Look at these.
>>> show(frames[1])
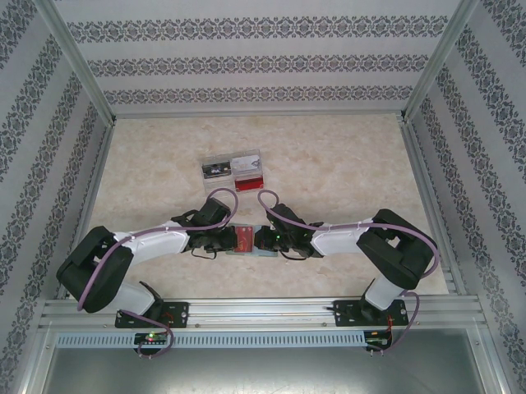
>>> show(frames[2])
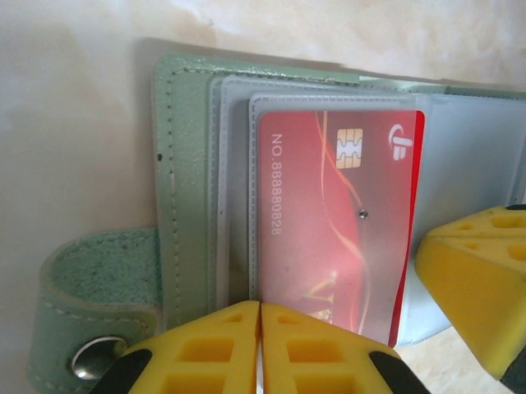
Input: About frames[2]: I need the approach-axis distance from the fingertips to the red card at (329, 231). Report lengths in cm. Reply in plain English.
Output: In the gripper's forward direction, the gap from the tips to the red card at (329, 231) measures 0.9 centimeters.
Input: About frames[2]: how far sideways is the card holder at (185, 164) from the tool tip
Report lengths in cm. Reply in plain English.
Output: The sideways correction needed to align the end effector with the card holder at (185, 164) is 1.8 centimeters left.
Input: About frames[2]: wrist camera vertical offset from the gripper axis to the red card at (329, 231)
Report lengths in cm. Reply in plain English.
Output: In the wrist camera image, the vertical offset of the red card at (329, 231) from the gripper's pointing line is 2.4 centimeters up.
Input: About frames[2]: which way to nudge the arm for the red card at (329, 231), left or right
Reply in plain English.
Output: With respect to the fingers, the red card at (329, 231) is located on the right.
